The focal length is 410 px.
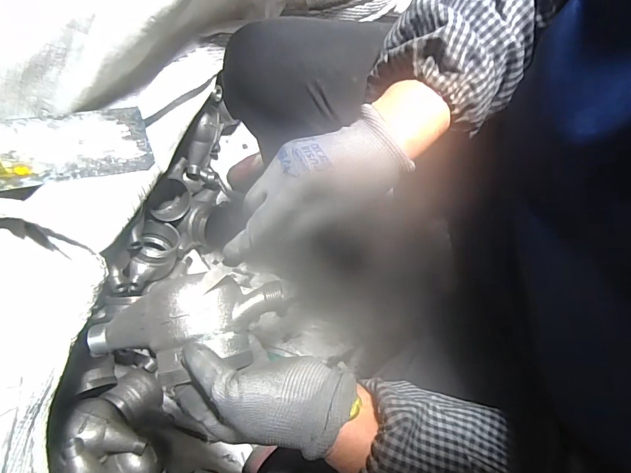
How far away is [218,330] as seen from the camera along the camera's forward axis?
0.310 metres

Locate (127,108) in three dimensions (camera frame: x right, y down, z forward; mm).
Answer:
(-275, -187, 589)

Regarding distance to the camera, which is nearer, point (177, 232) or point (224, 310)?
point (224, 310)

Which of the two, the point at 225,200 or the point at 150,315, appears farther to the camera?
the point at 225,200

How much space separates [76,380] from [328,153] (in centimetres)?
53.2

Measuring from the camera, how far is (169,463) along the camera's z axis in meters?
0.656

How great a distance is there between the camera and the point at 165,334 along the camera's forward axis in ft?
0.992

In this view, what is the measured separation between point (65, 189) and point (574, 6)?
53.7 cm

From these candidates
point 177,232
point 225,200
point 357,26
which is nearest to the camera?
point 357,26

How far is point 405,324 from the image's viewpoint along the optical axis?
2.377 feet

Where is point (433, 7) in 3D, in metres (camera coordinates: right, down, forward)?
(0.082, -0.162, 0.295)

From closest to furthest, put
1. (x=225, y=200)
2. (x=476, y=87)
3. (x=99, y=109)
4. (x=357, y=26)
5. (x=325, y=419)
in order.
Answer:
1. (x=325, y=419)
2. (x=476, y=87)
3. (x=357, y=26)
4. (x=99, y=109)
5. (x=225, y=200)

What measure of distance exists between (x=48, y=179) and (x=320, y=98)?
367 mm

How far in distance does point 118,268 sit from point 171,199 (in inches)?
6.82

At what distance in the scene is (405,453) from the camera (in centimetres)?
24.5

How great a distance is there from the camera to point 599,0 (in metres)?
0.215

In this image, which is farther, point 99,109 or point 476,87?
point 99,109

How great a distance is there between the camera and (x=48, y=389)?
38.3 centimetres

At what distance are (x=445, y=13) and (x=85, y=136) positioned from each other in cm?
48.5

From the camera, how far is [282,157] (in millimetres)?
285

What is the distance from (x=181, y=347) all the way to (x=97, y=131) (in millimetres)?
400

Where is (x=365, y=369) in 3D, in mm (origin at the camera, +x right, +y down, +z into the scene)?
(84, 225, 702)

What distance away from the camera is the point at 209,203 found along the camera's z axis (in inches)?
29.88
